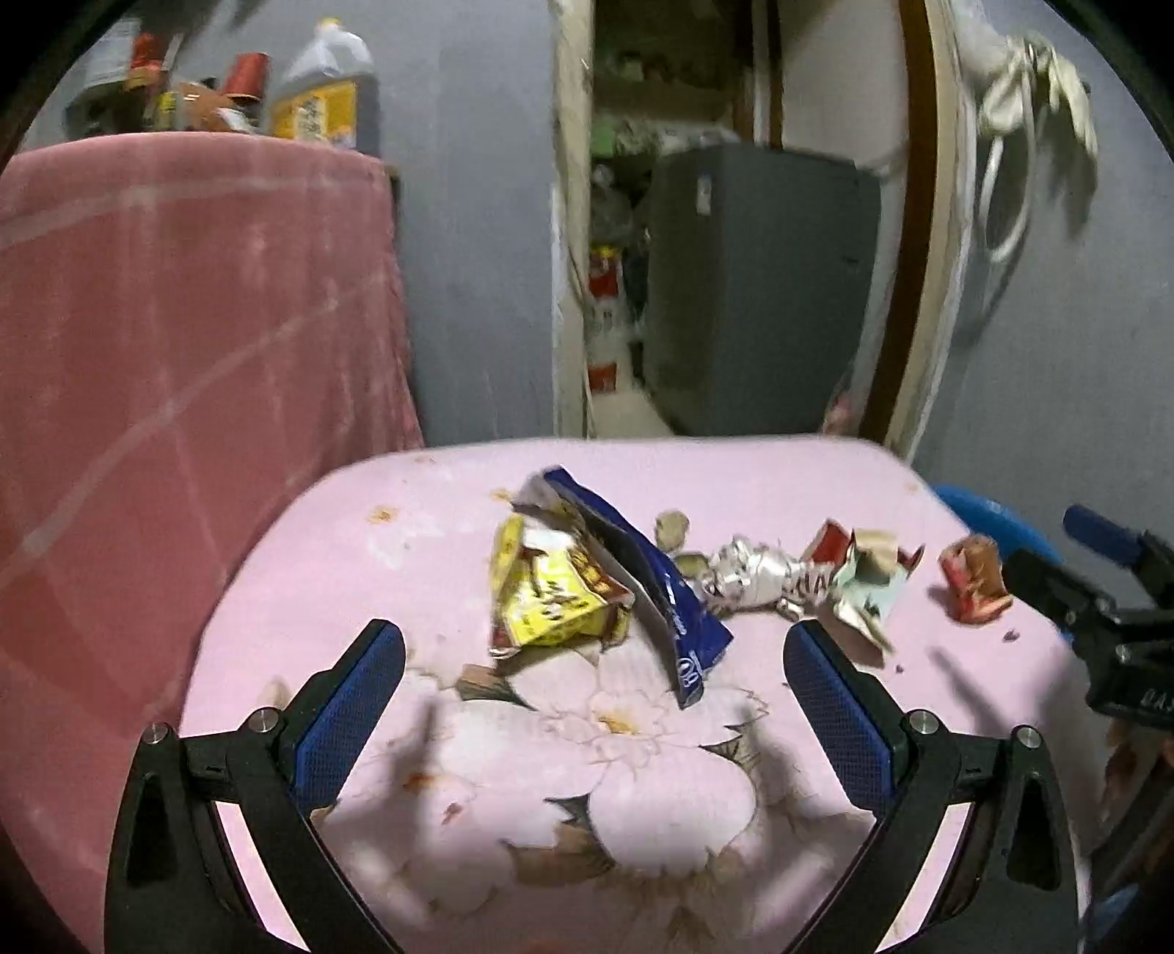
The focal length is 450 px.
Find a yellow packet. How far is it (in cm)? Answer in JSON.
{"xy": [547, 588], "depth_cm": 18.1}
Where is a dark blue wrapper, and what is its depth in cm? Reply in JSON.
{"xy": [654, 580], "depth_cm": 15.8}
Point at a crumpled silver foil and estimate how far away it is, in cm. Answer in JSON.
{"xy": [749, 577], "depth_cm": 18.1}
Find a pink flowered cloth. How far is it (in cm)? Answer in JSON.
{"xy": [632, 800], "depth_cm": 11.7}
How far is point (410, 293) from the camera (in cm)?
54.1
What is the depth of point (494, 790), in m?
0.119
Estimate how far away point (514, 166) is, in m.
0.465
